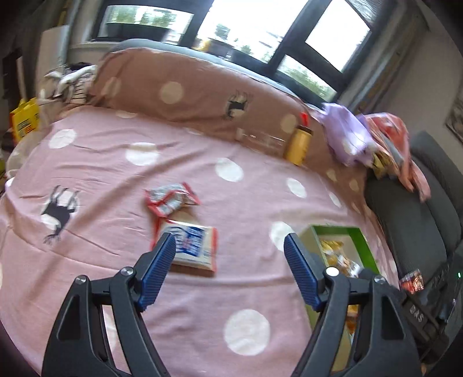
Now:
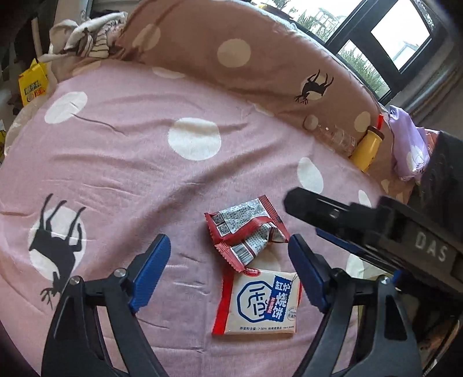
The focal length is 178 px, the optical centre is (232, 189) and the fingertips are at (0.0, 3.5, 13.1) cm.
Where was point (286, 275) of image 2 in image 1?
[200, 227]
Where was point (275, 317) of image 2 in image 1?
[191, 252]
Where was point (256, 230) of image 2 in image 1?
[173, 196]
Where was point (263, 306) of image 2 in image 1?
[180, 243]
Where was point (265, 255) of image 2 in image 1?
[184, 214]
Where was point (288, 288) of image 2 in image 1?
[201, 234]
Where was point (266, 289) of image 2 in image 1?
[182, 232]
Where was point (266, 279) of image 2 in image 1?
[183, 226]
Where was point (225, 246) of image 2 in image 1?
[155, 207]
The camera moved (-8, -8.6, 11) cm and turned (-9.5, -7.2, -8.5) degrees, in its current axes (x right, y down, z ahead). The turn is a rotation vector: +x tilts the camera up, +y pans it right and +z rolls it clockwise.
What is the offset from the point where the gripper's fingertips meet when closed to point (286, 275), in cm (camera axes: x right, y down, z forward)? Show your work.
In image 1: (200, 227)
Lens distortion: too large to triangulate
Depth by eye ≈ 16.8 cm
Right of the camera ≈ 5.8 cm
Down from the camera ≈ 9.1 cm
From the fingertips = (right, down, depth) - fingertips = (5.8, 9.1, 16.8) - (0.0, 3.5, 13.1) = (5.8, 5.6, 3.7) cm
Is that point where the fingertips would close? no
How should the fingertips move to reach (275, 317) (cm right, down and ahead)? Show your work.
In image 1: (191, 252)
Lens distortion: too large to triangulate
Depth by eye ≈ 14.0 cm
Right of the camera ≈ 4.4 cm
Down from the camera ≈ 12.7 cm
From the fingertips = (right, down, depth) - fingertips = (4.4, 12.7, 14.0) - (0.0, 3.5, 13.1) = (4.4, 9.2, 0.9) cm
Is that point where the fingertips would close? no
